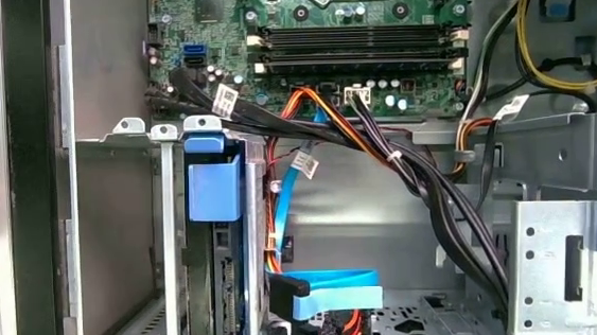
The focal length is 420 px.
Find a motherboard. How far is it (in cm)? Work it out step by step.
Location: (269, 9)
Edge pixels: (150, 21), (467, 21)
Apparent span = 467 - 150 = 317 px
True span ~ 24.1 cm
Distance = focal length * true span / apparent span = 420 * 24.1 / 317 = 31.9 cm
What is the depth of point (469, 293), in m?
0.320
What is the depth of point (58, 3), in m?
0.178
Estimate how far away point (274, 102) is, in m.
0.324
